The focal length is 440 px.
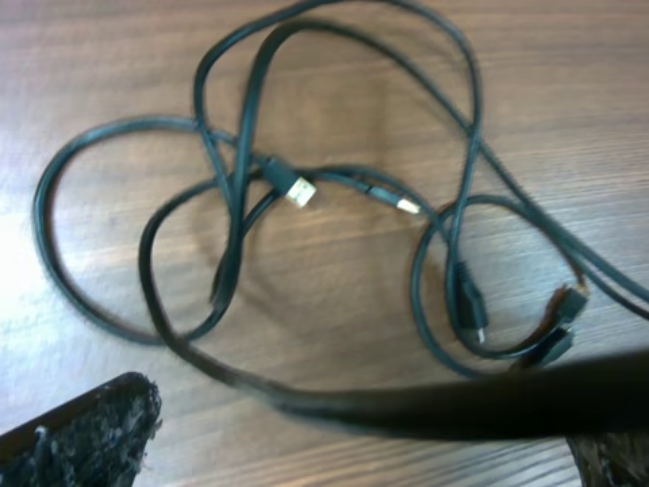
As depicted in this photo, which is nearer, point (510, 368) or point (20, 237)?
point (20, 237)

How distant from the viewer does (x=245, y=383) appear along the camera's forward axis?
254 millimetres

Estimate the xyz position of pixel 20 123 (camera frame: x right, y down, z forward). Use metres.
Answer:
(-0.159, -0.063, 0.245)

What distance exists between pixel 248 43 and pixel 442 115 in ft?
0.43

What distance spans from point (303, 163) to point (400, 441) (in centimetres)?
18.1

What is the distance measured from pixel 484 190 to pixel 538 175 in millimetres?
45

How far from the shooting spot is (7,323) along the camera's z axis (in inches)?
9.31

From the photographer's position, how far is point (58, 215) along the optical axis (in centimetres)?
24.4

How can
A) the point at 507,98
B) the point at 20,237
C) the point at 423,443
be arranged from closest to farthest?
1. the point at 20,237
2. the point at 423,443
3. the point at 507,98

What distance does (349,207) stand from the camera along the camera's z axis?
272 mm

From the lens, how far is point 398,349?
0.27 metres

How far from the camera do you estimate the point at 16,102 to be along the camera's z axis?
0.24 meters

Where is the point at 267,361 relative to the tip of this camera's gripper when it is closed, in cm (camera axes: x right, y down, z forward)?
(-4.1, 3.4, 16.2)

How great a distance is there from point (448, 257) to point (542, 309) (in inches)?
3.14

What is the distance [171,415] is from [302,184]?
0.481ft

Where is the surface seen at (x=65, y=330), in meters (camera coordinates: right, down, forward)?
(-0.134, 0.046, 0.241)

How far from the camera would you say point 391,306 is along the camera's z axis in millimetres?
272

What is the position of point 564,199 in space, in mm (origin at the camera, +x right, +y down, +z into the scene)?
(173, -32, 300)

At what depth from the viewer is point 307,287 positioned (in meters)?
0.26

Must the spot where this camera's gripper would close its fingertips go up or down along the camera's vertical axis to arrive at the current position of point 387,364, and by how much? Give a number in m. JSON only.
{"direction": "down", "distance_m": 0.041}

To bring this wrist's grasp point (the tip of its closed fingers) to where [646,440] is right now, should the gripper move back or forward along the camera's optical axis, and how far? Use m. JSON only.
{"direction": "back", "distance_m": 0.029}

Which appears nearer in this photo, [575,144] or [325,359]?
[325,359]

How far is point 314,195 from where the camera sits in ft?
0.88

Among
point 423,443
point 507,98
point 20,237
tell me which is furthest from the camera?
point 507,98

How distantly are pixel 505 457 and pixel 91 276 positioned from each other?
10.81 inches

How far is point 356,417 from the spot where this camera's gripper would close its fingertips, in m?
0.18

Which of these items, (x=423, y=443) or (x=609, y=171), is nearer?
(x=423, y=443)
